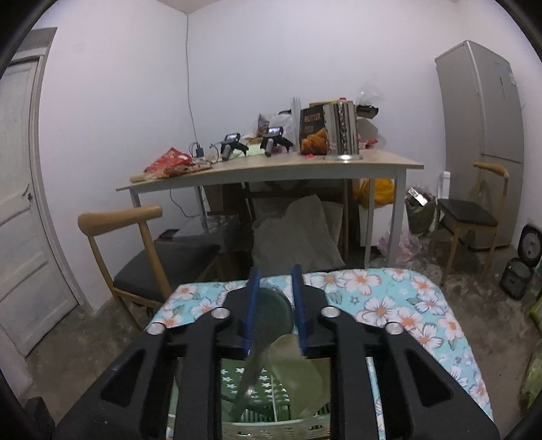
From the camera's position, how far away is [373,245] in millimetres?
1300

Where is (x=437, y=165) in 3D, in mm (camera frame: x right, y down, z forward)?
(1511, -539, 1471)

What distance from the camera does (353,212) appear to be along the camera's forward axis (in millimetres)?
1406

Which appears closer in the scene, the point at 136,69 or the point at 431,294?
the point at 431,294

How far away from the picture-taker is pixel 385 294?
339mm

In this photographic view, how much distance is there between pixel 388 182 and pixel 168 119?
2028 mm

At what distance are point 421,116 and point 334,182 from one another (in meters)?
1.11

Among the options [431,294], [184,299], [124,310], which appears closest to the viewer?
[431,294]

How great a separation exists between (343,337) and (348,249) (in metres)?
1.43

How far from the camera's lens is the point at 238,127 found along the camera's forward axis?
6.146 feet

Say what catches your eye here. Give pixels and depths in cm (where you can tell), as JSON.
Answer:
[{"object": "fridge", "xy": [481, 135]}, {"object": "cluttered table", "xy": [271, 166], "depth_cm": 56.8}, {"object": "cream spoon", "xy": [295, 369]}, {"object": "holder", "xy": [271, 426]}, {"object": "rice cooker", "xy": [518, 278]}, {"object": "metal canister", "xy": [342, 132], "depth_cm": 52.1}]

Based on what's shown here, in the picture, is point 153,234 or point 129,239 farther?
point 153,234

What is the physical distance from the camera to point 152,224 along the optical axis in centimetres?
157.8

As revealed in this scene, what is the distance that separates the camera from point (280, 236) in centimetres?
111.6

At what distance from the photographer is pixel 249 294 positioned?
9.3cm

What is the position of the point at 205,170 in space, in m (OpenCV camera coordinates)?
(-0.242, -0.178, 0.666)

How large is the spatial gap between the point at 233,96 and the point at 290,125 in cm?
114.4

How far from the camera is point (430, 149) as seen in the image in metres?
1.44
